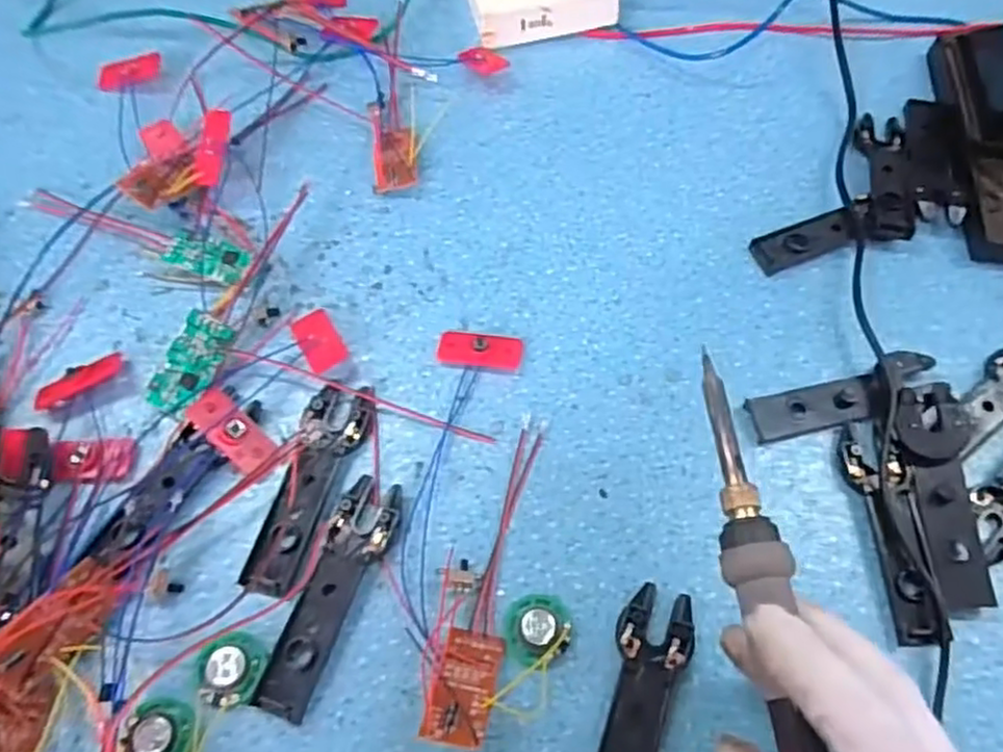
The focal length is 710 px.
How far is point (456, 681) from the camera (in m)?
0.254
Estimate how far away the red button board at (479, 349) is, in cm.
33.5
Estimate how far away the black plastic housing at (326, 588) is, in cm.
28.1
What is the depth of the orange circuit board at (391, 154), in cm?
39.2
